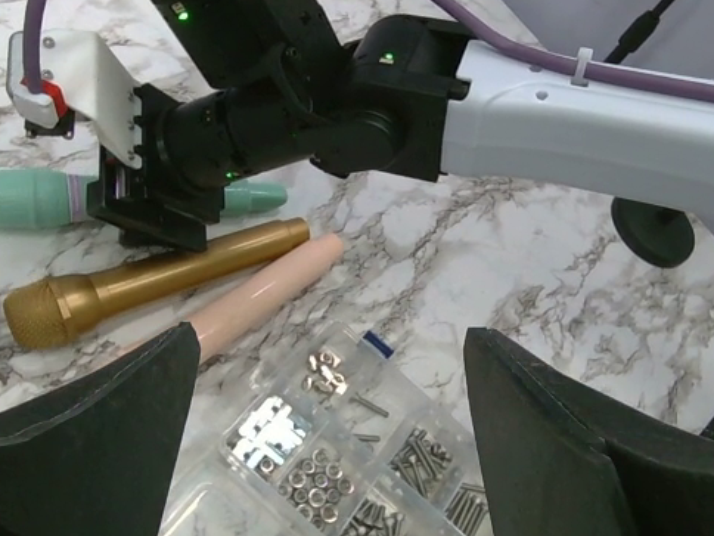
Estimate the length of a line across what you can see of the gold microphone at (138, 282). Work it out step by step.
Real size ≈ 23.1 cm
Endpoints: (9, 326), (307, 227)
Size in the image = √((307 − 9)² + (326 − 227)²) = 314 px
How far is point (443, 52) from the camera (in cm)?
29.7
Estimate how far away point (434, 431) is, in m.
0.47
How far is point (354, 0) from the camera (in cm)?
70.7
